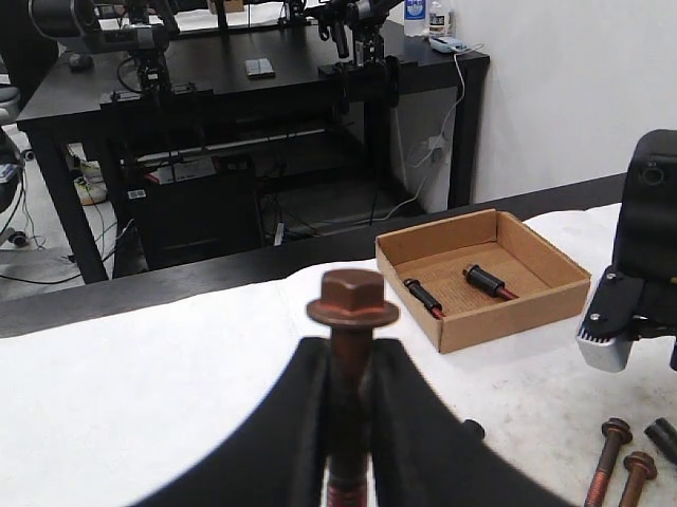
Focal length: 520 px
**Which one is farther, camera-wise: the surface at [355, 143] or the surface at [453, 341]?**
surface at [355, 143]

**From the camera, how far is the surface at [294, 255] (mm)? Digits only.**
621

**What's the camera's distance to the surface at [156, 434] (mm)? Digits only.**
410

**How far back is the surface at [307, 186] relative to the surface at [492, 285], as seen by the camera (mm)? Digits only.**
1844

**How much distance separates the camera from the surface at [266, 284] (mm)? Digits only.**
570

**Between the surface at [307, 186] and the surface at [355, 143], what's the distance (mm)? Digits only.**
459

**distance the surface at [492, 285] and the surface at [156, 434]
(Unit: mm) Digits only.**
333

